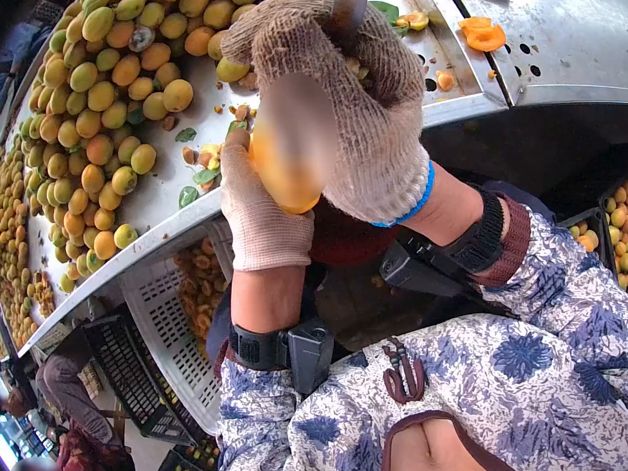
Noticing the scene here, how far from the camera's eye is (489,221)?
5.94 inches

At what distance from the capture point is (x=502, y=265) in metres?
0.157

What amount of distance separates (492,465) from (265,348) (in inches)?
7.74

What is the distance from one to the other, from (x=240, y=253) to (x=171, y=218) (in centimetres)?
18.4

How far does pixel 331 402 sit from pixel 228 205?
18.1 cm

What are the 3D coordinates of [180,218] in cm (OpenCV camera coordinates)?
(-17.3, -2.4, 32.4)

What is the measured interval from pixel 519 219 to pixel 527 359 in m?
0.104

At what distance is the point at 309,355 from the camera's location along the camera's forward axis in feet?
0.675

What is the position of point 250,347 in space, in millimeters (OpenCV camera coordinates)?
(-58, 95, 222)

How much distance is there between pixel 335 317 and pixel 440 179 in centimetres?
69.0

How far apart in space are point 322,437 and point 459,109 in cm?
34.0

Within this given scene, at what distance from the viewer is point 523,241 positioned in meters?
0.151

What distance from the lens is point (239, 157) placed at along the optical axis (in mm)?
210

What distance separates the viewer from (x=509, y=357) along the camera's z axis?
154 mm

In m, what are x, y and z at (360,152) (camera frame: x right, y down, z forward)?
(0.016, -0.030, 0.097)

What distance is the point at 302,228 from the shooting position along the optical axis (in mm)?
224

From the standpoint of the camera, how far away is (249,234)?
20.1 centimetres

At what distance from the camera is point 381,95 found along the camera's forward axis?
3.92 inches
